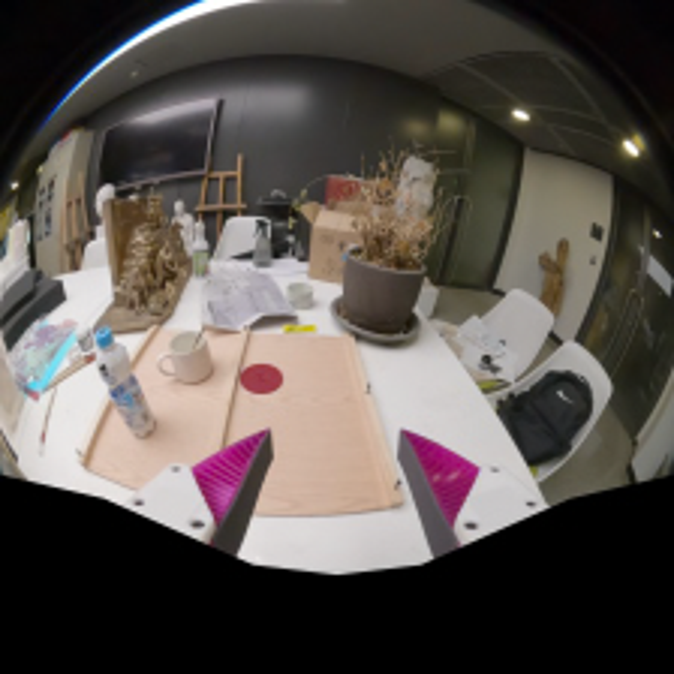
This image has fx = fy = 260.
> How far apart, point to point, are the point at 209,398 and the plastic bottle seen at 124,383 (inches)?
7 inches
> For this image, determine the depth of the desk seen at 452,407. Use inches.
21 inches
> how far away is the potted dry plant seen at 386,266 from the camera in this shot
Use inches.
26 inches
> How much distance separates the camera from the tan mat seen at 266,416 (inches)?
18 inches
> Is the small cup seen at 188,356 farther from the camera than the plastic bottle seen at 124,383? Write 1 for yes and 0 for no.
1
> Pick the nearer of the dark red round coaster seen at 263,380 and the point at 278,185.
the dark red round coaster seen at 263,380
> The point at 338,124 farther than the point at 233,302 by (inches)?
46 inches
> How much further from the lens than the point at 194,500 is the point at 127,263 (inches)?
22 inches
